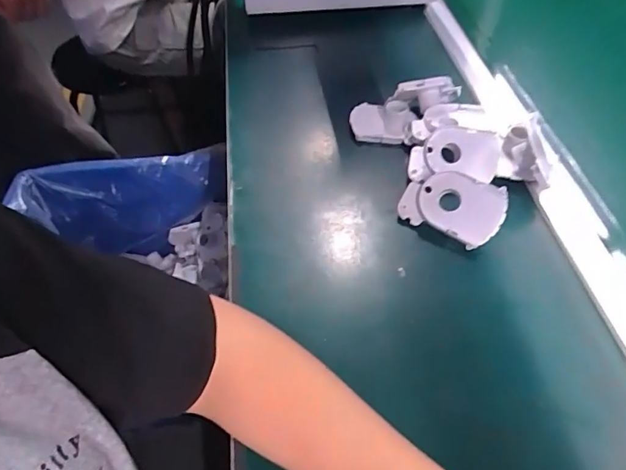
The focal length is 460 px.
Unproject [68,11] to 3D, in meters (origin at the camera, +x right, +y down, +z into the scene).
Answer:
(-0.536, -0.490, 1.013)

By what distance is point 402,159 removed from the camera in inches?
22.64

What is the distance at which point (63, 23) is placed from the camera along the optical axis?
1.041m

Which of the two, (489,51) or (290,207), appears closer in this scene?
(290,207)

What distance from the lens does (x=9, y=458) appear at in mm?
207

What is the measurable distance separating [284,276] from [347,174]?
0.178 metres

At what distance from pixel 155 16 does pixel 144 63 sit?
0.346 feet

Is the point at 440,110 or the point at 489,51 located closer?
the point at 440,110

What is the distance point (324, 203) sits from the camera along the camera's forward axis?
54.3 centimetres

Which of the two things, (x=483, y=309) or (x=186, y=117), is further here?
(x=186, y=117)

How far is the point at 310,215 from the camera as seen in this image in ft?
1.710

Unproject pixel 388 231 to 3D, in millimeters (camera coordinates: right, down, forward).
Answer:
(82, -3, 505)

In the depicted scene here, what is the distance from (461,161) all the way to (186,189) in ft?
1.536

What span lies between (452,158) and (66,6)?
0.933 meters

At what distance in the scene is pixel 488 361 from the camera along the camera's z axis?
17.10 inches

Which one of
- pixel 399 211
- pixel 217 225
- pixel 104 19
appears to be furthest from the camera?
pixel 104 19

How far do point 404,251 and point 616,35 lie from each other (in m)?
0.897

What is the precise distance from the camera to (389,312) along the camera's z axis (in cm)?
45.6

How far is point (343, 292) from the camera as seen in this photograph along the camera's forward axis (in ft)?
1.517

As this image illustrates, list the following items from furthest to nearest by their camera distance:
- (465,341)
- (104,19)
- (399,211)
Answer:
(104,19) > (399,211) > (465,341)

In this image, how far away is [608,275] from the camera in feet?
2.268

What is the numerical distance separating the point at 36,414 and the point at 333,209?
36.5 cm

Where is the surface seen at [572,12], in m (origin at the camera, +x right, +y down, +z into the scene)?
(0.602, -0.515, 1.096)
